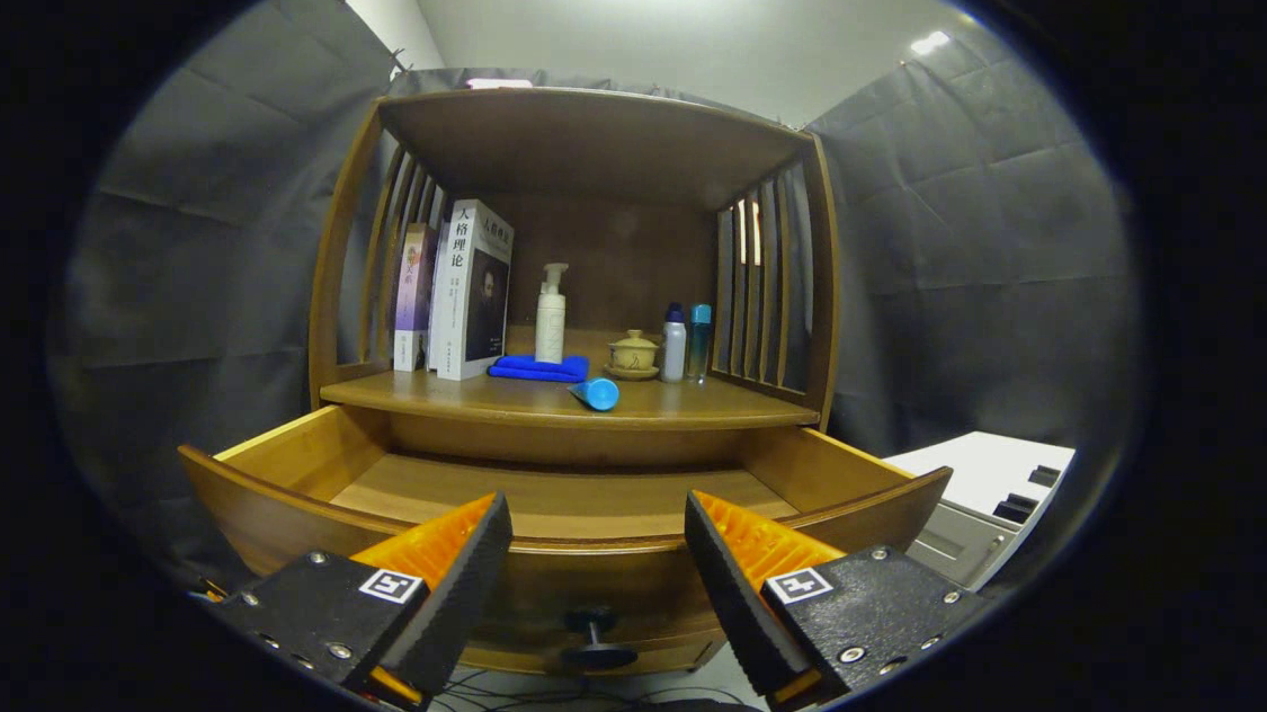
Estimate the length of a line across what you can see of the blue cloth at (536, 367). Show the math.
Physical span ≈ 13.9 cm
Edges: (490, 367), (587, 369)
Apparent span = √((587 - 490)² + (369 - 367)²) = 97 px
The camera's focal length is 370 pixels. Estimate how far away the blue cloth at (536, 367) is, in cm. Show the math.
Distance = focal length × physical span / apparent span = 370 × 13.9 / 97 = 53.0 cm
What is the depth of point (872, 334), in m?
0.916
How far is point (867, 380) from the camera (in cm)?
91.8
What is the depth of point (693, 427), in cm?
33.5
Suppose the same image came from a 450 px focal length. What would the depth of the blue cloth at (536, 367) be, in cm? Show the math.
Distance = focal length × physical span / apparent span = 450 × 13.9 / 97 = 64.5 cm
